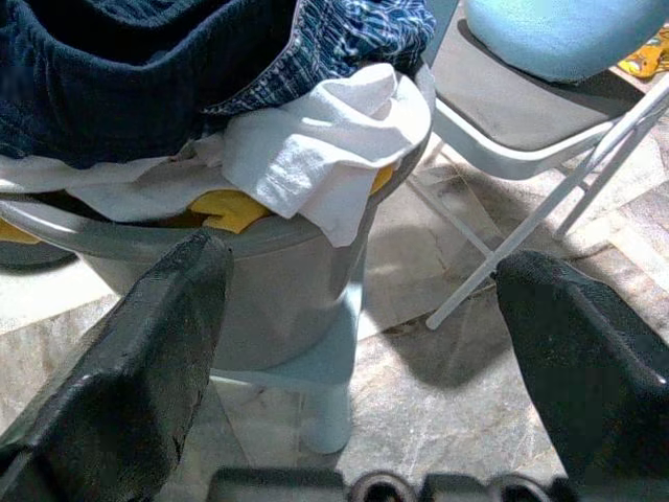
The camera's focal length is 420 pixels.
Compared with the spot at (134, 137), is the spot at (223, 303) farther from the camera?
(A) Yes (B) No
B
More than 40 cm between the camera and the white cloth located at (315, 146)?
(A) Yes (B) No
B
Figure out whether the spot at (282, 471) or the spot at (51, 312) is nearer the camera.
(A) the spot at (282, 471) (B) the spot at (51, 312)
A
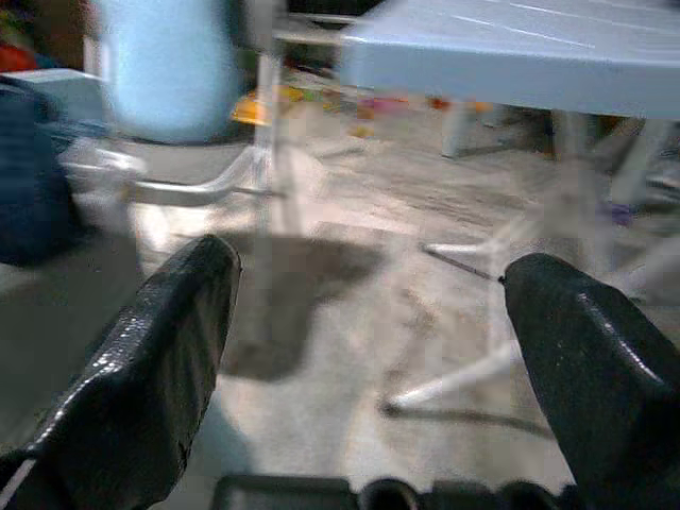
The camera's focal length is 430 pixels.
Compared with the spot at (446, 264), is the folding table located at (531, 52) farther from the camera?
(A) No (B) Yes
A
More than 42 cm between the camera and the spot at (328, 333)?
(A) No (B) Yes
B
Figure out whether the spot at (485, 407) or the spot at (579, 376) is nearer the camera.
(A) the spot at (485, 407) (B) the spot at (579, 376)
B
